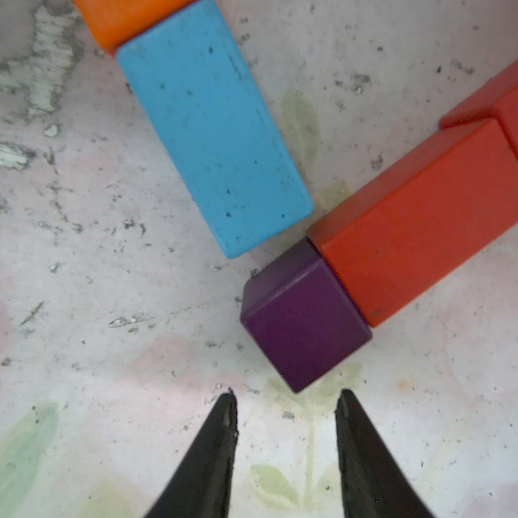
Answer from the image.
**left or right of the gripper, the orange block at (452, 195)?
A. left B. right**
B

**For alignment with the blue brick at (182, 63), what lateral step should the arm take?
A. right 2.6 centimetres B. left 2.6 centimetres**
B

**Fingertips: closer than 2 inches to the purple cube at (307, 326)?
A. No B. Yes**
B

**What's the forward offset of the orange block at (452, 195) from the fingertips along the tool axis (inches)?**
0.9 inches

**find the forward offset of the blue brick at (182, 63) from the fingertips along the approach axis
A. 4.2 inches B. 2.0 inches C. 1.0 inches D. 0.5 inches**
C

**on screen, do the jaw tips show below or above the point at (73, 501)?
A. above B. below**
A

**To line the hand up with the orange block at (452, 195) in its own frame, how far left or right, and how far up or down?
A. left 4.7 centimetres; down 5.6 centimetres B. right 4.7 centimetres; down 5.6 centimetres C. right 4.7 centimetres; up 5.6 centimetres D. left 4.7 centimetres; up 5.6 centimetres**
C

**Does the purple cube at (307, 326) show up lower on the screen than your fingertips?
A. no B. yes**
A

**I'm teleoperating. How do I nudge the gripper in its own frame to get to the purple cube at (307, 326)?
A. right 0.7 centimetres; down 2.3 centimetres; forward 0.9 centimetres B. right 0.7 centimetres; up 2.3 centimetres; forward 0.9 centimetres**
B

